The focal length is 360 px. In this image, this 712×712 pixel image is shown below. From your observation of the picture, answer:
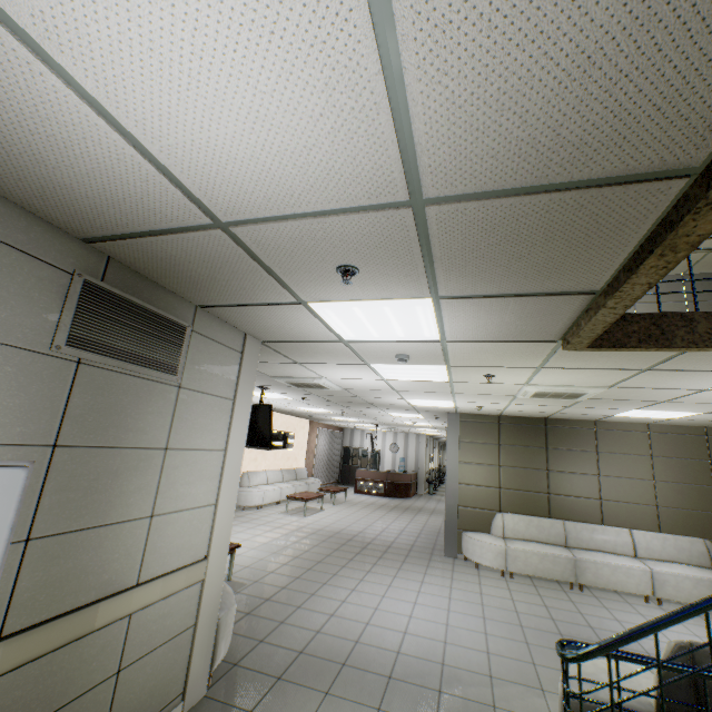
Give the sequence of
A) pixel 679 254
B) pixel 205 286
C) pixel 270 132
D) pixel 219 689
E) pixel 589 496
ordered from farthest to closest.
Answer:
1. pixel 589 496
2. pixel 219 689
3. pixel 205 286
4. pixel 679 254
5. pixel 270 132

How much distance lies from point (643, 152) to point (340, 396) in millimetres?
6992

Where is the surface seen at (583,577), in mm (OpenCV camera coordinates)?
(4266, 4162, 6676)

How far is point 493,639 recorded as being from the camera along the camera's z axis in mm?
4609

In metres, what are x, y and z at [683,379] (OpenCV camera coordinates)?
(3.66, 0.27, 3.98)

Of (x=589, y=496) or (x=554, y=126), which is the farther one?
(x=589, y=496)

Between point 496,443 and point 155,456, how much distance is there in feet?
25.2

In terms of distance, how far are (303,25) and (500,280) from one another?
163cm

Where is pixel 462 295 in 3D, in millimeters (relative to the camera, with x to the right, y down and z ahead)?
(711, -405, 2381)

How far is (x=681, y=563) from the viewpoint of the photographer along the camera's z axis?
22.4ft

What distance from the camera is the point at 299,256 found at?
2.07 m

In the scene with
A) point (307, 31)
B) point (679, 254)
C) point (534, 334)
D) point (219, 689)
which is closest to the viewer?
point (307, 31)

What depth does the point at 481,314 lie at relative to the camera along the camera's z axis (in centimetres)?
267

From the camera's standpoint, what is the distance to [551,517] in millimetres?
7797

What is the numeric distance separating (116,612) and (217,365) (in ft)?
6.22

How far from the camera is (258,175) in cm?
146

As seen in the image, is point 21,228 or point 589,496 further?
point 589,496

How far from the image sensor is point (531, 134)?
1166 mm

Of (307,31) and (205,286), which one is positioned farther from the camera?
(205,286)

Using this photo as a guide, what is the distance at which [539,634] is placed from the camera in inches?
191

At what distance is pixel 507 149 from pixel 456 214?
1.22 feet

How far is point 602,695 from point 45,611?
12.5ft

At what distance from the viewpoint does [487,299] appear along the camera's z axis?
241 cm
